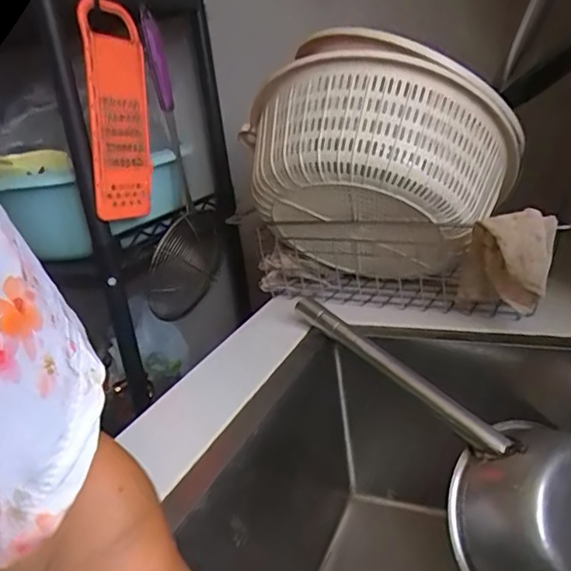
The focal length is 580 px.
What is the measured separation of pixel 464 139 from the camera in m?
0.58

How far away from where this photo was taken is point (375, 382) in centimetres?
67.1

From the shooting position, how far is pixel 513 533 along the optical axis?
1.518 ft

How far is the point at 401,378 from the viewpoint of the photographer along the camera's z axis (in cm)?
56.3

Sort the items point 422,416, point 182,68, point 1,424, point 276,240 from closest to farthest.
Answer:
point 1,424
point 422,416
point 276,240
point 182,68

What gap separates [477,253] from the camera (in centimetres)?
60.2

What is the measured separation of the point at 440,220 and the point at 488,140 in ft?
0.34

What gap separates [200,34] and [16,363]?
0.83 m

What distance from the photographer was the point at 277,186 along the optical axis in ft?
2.03

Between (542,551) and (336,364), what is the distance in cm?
26.3

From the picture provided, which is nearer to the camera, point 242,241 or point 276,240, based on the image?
point 276,240

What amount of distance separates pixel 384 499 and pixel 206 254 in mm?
413

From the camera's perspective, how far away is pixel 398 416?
0.67 meters

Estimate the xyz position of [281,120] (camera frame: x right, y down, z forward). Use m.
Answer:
(-0.004, -0.171, 0.603)

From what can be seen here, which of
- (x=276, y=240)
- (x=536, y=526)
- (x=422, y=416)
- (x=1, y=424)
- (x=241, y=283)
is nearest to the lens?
(x=1, y=424)

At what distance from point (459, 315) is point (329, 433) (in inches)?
7.87

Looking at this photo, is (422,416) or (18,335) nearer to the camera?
(18,335)

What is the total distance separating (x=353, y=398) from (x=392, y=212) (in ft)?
0.78

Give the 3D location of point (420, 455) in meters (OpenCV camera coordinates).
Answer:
(0.155, 0.195, 0.666)

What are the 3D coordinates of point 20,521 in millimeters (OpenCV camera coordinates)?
(-96, 86, 209)

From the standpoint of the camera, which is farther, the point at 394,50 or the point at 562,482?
the point at 394,50

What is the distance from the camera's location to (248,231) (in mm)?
988

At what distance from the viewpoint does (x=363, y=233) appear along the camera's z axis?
25.55 inches
